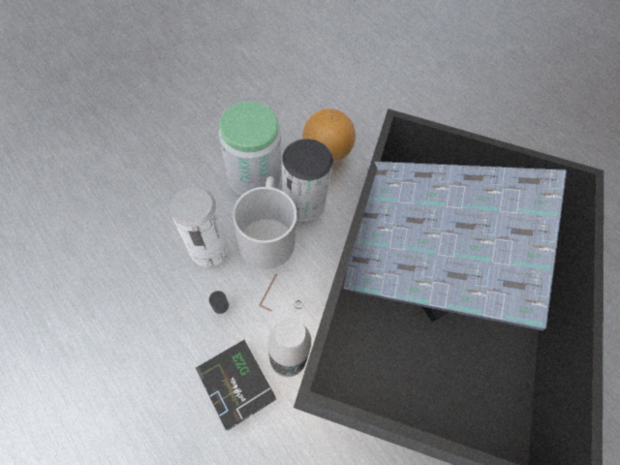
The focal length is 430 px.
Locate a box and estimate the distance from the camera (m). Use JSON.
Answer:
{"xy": [461, 239], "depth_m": 0.484}

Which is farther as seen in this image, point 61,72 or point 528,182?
point 61,72

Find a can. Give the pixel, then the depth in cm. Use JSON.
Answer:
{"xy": [307, 176], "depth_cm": 53.7}

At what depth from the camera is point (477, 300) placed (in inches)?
18.18

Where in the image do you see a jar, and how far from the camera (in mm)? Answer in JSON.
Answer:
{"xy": [250, 145], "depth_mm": 544}

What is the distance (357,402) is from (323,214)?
0.889ft

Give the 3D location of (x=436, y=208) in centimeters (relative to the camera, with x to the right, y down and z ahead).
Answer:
(14.9, -2.8, 50.5)

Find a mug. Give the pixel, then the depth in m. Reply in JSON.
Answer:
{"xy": [265, 223], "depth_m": 0.635}

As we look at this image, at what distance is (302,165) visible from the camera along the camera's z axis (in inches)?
21.38

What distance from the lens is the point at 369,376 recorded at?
0.55m

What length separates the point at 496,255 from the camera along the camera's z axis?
0.46 meters

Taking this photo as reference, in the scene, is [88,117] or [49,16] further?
[49,16]

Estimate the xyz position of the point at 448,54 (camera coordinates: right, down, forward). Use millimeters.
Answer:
(267, -344, 827)

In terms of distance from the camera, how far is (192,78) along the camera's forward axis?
759mm

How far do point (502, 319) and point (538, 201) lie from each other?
0.431 ft

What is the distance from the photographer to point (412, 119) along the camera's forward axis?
591mm

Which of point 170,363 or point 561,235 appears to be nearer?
point 170,363

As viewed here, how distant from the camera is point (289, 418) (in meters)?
0.52

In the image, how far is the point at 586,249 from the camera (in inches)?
21.02

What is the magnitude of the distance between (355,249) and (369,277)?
0.04 m

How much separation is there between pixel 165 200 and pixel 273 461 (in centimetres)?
39.2
